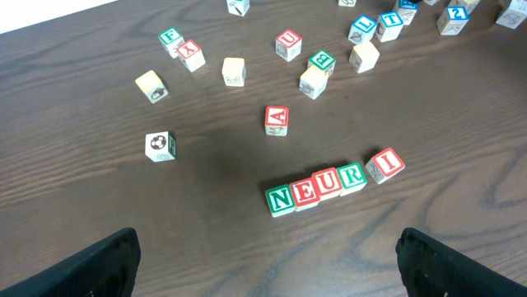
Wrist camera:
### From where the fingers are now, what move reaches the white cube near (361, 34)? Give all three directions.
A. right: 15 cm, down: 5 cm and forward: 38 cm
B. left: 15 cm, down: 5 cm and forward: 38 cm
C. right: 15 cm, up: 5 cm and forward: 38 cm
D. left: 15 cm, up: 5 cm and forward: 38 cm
C

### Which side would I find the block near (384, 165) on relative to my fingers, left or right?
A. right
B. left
A

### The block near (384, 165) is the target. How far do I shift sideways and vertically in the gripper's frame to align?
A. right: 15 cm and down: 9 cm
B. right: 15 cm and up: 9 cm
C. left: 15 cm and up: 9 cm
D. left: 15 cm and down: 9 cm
A

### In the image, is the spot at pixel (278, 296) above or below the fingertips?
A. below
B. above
A

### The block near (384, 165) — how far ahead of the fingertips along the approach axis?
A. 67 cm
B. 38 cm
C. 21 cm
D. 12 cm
C

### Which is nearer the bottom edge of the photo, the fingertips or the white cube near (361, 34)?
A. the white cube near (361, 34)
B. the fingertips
B

